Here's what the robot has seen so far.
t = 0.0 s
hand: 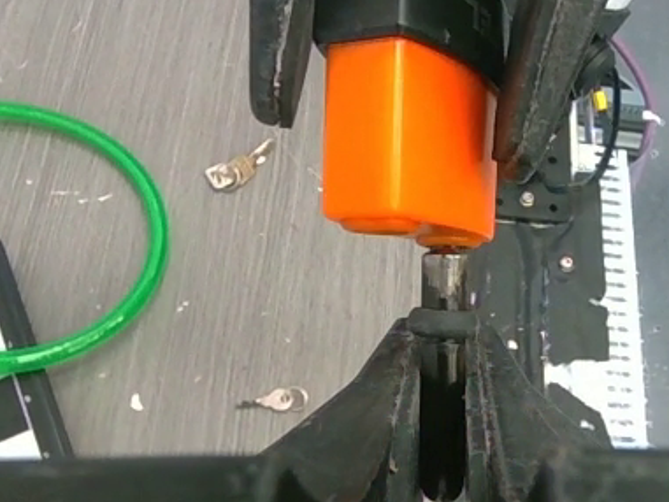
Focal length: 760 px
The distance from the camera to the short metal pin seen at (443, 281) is 130 mm.
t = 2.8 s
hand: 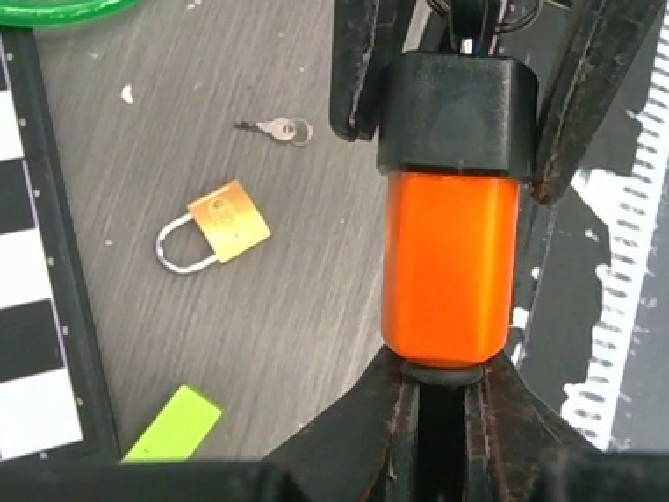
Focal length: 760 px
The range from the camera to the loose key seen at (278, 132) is 443 mm.
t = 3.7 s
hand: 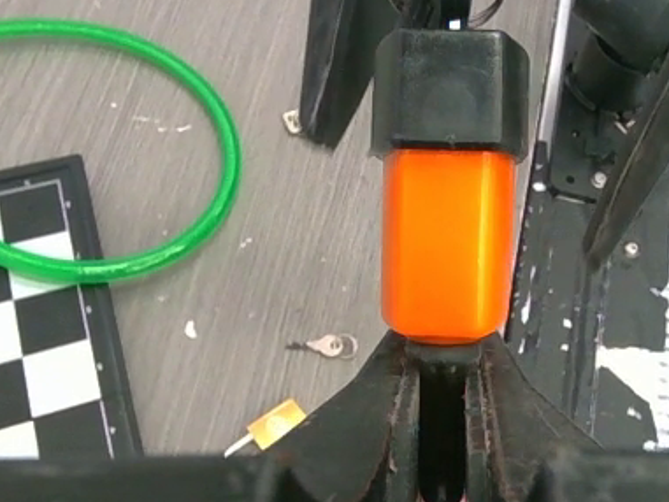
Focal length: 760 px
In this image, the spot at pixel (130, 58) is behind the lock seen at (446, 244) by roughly 459 mm.
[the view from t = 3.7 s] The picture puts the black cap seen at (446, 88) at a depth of 99 mm.
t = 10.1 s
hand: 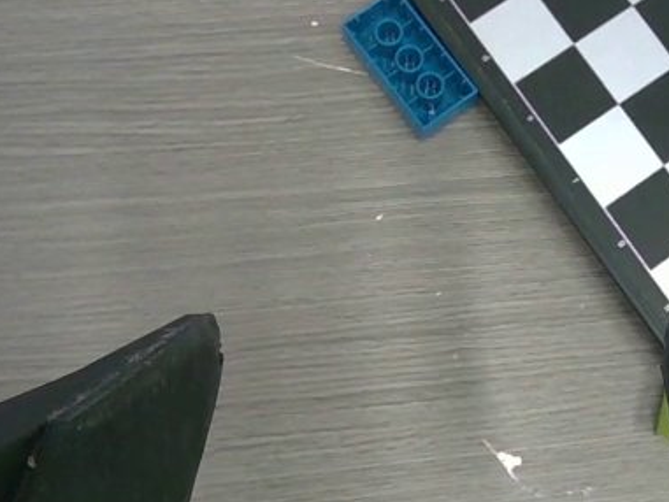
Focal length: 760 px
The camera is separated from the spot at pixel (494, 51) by 346 mm.
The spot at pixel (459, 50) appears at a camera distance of 346 mm.
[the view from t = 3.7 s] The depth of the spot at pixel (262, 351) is 479 mm.
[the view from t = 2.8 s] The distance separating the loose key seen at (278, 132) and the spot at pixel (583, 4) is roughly 356 mm.
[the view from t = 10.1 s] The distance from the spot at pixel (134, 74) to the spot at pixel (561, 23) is 205 mm.
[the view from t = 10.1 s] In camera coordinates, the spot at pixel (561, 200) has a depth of 333 mm.
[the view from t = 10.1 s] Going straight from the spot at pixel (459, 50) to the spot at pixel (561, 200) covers 84 mm.
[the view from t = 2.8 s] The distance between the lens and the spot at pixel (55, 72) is 436 mm.
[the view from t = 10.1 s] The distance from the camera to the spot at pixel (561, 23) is 345 mm.
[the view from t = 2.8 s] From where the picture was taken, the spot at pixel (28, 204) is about 405 mm away.
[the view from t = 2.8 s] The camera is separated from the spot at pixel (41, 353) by 395 mm.
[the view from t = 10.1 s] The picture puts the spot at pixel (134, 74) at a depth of 380 mm.
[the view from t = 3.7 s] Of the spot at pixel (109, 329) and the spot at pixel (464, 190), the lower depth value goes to the spot at pixel (464, 190).
